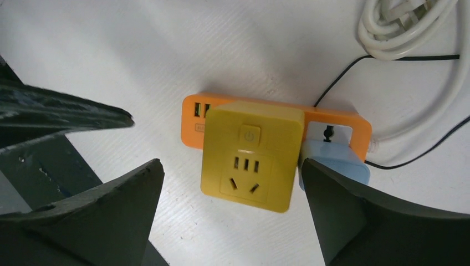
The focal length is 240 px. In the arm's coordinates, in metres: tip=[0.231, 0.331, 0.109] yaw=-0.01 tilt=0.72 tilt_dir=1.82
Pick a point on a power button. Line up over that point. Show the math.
Power button: at (250, 132)
Spot straight below the gripper: (233, 163)
Error right in the picture: about 0.011 m
Error up in the picture: about 0.020 m
Picture right, in the arm's axes = (cos(yaw), sin(yaw)) = (cos(-0.01), sin(-0.01)) = (1.000, -0.010)
Picture up, in the arm's axes = (-sin(yaw), cos(yaw)) = (0.010, 1.000)
Move = error right * picture right + error up * picture up = 0.011 * (1.000, -0.010) + 0.020 * (0.010, 1.000) = (0.011, 0.020) m
Goal = tip + move = (0.231, 0.331) + (0.011, 0.020) = (0.242, 0.351) m
Length of the move = sqrt(0.011^2 + 0.020^2) = 0.023 m
Lined up before moving (within 0.02 m)? 0.023 >= 0.02, so no
